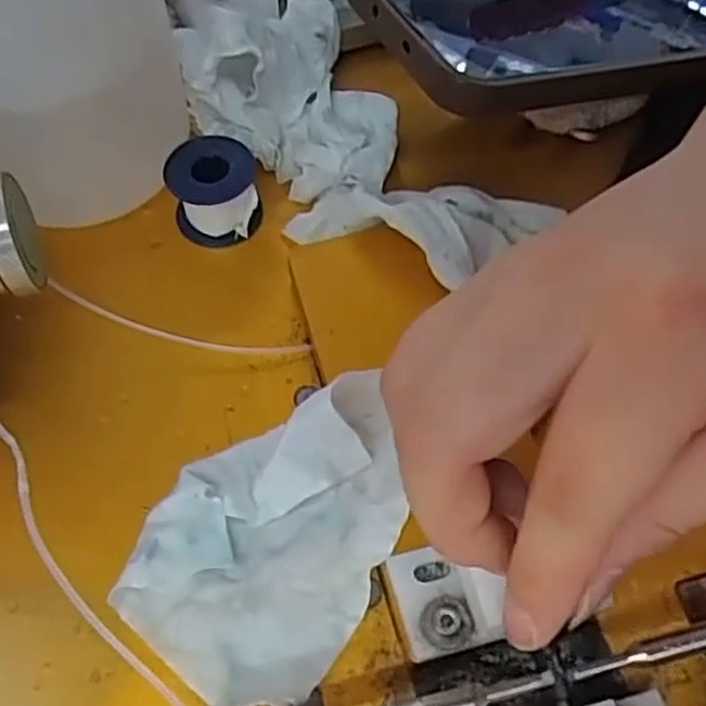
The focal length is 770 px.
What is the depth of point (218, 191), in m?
0.249
